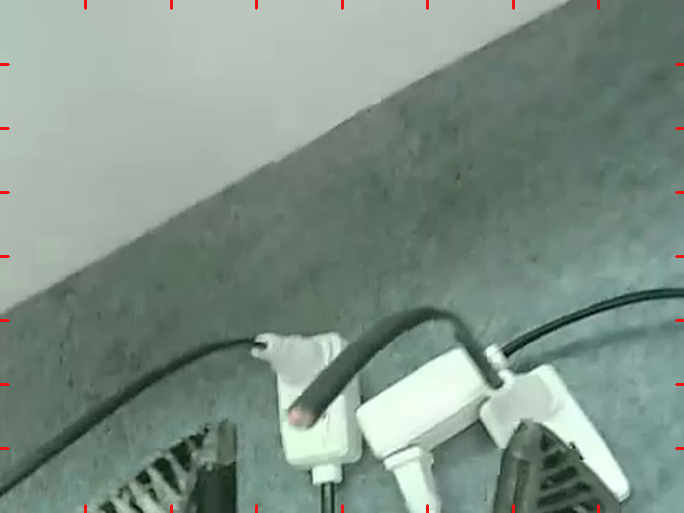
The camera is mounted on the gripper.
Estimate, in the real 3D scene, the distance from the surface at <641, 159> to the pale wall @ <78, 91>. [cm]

Around 22.3 centimeters.

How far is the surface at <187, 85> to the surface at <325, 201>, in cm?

Around 8.0 centimeters.

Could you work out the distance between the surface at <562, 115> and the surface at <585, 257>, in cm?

Around 6.2 centimeters.

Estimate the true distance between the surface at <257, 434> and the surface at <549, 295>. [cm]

Around 13.4 centimeters.

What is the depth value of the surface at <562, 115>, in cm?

Around 31.4 centimeters.

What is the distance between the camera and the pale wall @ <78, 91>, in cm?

Around 30.2 centimeters.

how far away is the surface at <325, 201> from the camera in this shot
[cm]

Around 34.6 centimeters.

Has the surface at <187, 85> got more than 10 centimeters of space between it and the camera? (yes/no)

Yes.

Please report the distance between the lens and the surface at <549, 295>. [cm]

Around 29.1 centimeters.

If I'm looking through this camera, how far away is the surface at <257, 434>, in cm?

Around 31.8 centimeters.

